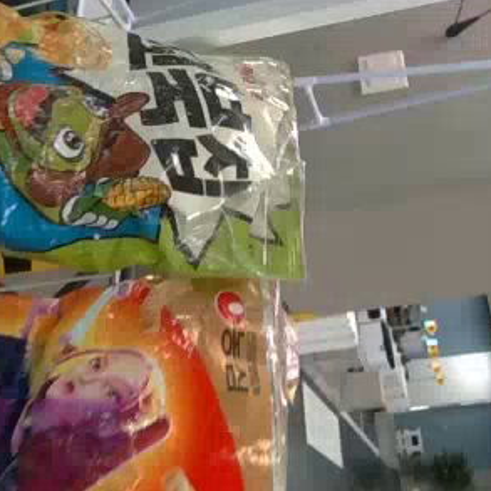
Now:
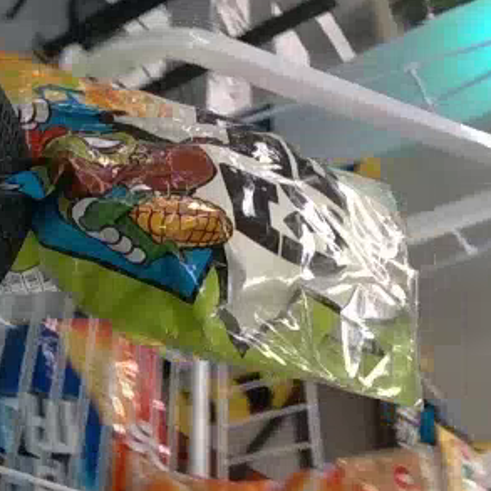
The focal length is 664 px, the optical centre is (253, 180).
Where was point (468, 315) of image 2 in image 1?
[307, 185]
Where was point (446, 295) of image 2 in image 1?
hidden
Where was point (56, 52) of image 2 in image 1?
out of view
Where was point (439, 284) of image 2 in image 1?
hidden
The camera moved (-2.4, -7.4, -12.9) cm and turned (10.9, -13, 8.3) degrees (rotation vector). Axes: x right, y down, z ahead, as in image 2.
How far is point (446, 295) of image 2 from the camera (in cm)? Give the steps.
In image 1: hidden, so can't triangulate
Depth ≈ 170.7 cm
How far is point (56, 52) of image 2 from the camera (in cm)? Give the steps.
In image 1: out of view, so can't triangulate
Depth ≈ 216.4 cm
